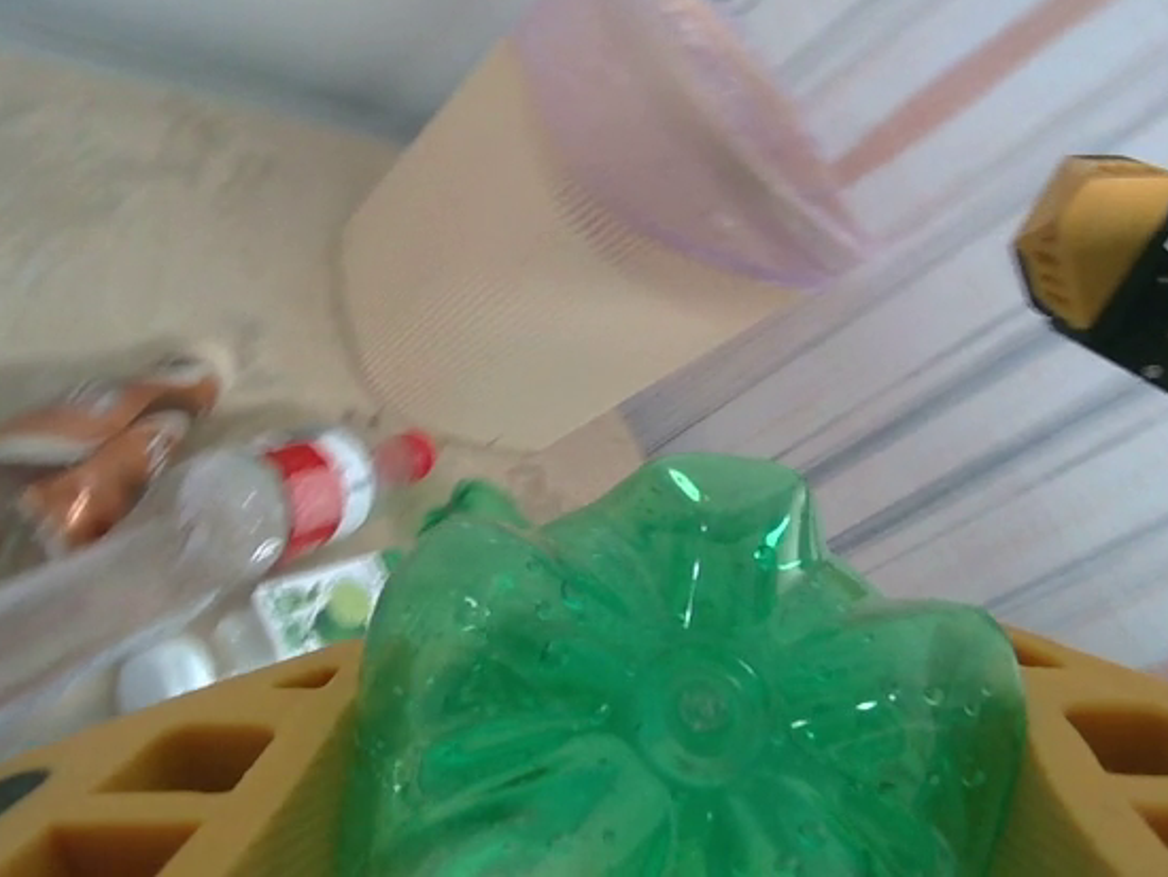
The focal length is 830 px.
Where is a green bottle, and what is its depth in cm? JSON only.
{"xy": [644, 684], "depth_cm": 7.0}
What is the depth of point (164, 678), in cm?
32.3
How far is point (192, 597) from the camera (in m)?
0.33
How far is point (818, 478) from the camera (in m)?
0.81
